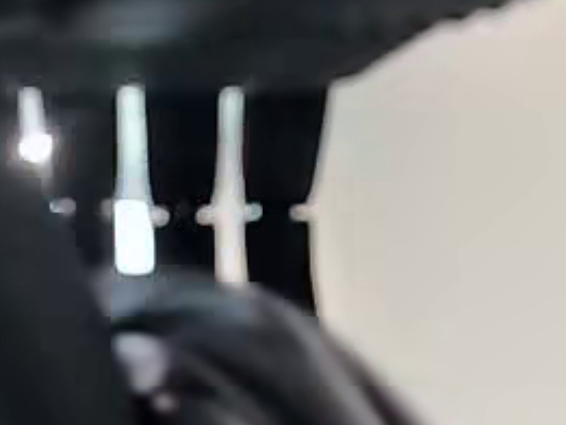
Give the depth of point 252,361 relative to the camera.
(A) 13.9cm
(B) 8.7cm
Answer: (B) 8.7cm
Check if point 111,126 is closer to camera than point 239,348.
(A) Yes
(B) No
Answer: (B) No
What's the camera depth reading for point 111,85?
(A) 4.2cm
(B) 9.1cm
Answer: (B) 9.1cm
